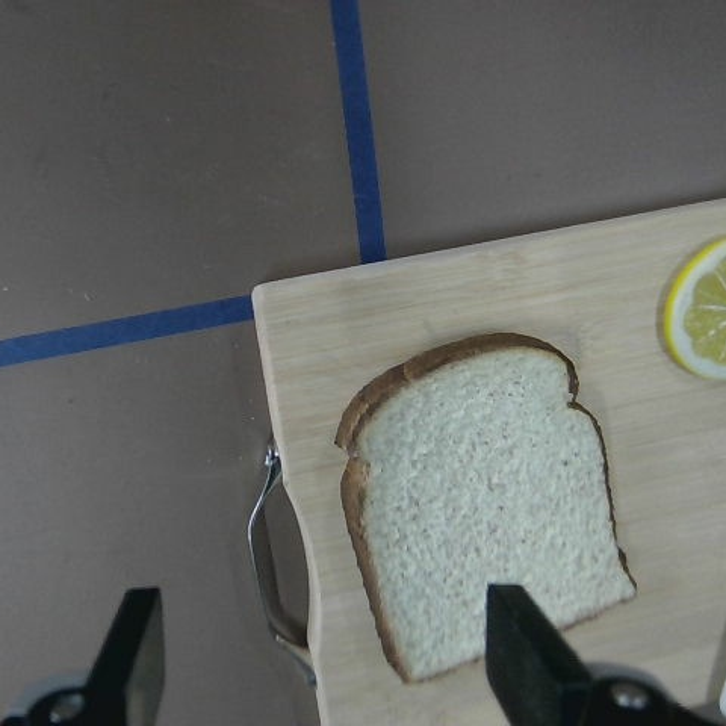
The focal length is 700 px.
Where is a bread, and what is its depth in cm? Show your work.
Location: (475, 484)
Edge pixels: (351, 536), (606, 463)
Span in the image = sqrt((606 - 351)**2 + (536 - 463)**2) = 265 px
Physical span ~ 10.6 cm
Distance from the camera = focal length * physical span / span in the image = 700 * 10.6 / 265 = 28.0 cm
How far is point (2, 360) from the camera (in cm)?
26.0
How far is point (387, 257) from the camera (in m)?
0.268
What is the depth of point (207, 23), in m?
0.237
